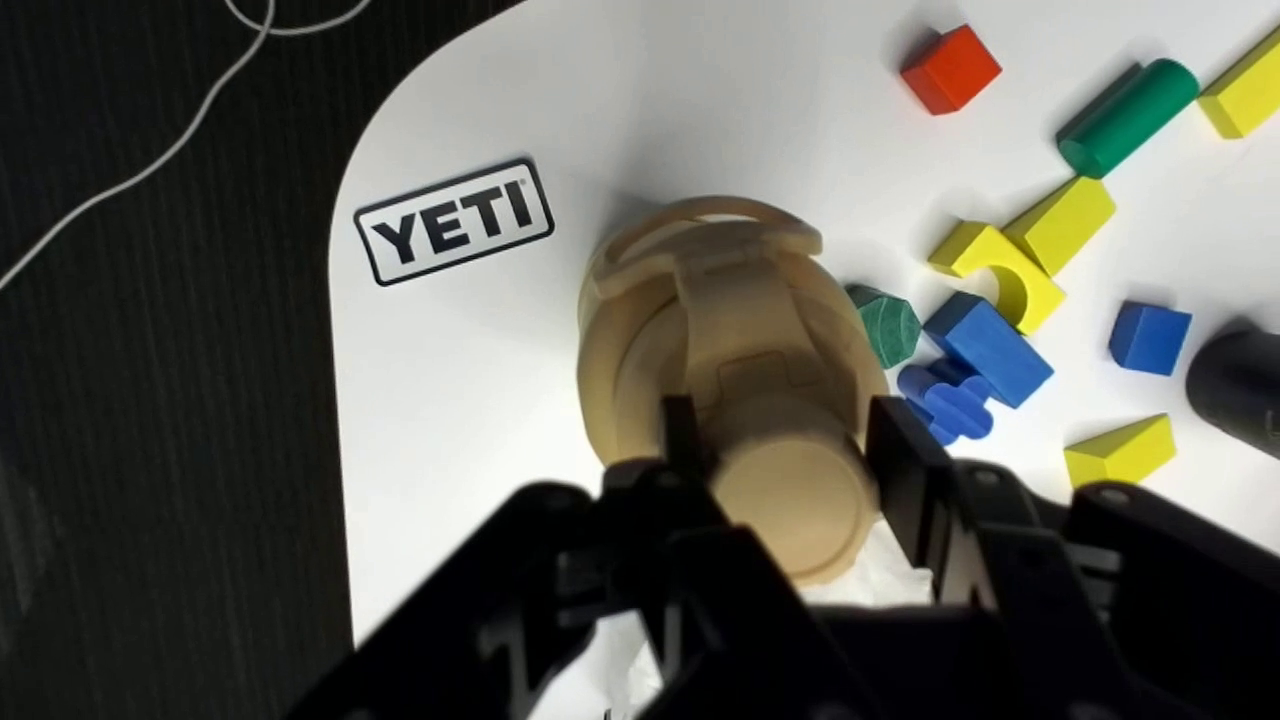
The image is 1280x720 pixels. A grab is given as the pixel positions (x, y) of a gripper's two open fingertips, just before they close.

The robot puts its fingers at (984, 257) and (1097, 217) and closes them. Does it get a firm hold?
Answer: No

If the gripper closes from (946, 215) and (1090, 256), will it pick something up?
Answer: Yes

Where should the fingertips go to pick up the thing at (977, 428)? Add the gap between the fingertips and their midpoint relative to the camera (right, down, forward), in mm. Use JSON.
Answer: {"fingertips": [[949, 207], [1079, 268]], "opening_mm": 84, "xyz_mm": [204, -69, 404]}

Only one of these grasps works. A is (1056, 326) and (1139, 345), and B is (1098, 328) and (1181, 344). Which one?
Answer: B

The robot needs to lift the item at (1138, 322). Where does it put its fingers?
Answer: [[1138, 392], [1145, 275]]

